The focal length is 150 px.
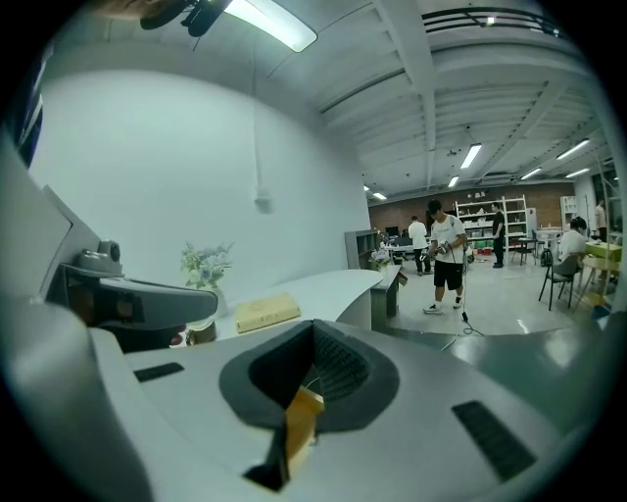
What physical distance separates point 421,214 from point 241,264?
5.524 m

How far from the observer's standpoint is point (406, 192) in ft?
14.482

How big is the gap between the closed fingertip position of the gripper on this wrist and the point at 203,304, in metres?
0.092

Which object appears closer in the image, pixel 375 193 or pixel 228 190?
pixel 228 190

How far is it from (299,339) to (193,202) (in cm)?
77.8

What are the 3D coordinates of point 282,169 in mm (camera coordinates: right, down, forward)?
(-219, -581, 995)

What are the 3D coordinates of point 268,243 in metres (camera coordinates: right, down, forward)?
(-0.270, -0.030, 0.890)

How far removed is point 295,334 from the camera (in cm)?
8.3

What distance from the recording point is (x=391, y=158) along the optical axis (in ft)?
8.839

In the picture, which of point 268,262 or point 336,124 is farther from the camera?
point 336,124

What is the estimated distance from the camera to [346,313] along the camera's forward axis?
20.27 inches

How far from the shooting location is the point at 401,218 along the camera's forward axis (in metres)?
4.475

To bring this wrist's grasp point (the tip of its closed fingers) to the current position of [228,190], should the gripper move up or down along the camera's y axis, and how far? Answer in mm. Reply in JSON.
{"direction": "up", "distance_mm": 364}

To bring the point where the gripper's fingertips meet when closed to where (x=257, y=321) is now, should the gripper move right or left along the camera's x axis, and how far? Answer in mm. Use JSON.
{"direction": "left", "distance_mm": 171}

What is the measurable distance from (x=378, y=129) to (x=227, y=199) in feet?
8.187

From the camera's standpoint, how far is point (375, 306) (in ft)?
4.796

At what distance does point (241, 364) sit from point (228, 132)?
1077 mm

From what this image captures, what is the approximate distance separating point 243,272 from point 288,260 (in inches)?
12.82

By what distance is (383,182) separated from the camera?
4097 mm

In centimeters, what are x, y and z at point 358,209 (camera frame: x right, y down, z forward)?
(62.5, -54.0, 194.8)

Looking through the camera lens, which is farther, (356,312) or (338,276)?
(338,276)

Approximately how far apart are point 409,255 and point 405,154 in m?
3.312

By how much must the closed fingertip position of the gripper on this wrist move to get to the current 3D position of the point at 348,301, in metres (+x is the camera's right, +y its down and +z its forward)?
(0.149, 0.158, 0.456)

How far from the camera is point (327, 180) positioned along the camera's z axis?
4.671 feet

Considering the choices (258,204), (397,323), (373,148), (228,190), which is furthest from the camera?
(373,148)

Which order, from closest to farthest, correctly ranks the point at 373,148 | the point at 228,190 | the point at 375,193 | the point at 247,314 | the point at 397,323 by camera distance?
the point at 247,314
the point at 228,190
the point at 397,323
the point at 373,148
the point at 375,193

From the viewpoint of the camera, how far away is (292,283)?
2.967 ft
